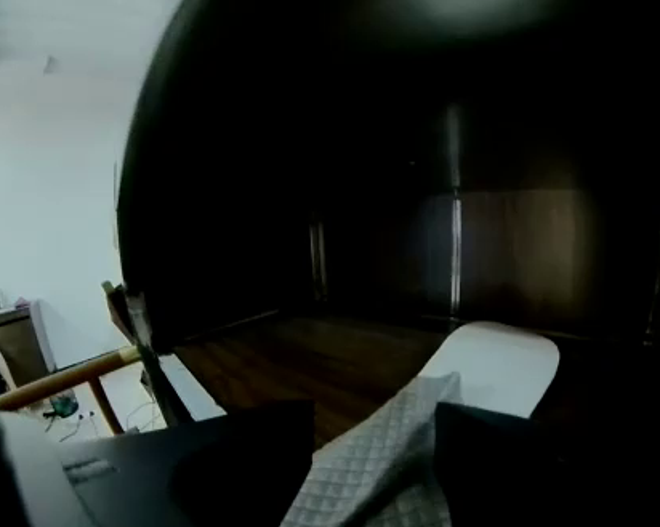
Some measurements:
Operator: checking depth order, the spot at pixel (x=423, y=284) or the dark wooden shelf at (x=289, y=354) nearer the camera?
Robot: dark wooden shelf at (x=289, y=354)
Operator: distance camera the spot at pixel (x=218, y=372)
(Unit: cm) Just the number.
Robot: 29.3
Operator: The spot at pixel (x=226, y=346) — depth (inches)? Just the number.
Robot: 14.7
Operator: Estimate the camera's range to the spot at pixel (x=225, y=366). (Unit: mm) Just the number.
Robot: 309
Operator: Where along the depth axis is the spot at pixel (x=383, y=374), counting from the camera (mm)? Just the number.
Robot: 265
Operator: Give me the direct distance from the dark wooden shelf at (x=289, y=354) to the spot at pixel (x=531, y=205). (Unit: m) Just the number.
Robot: 0.440
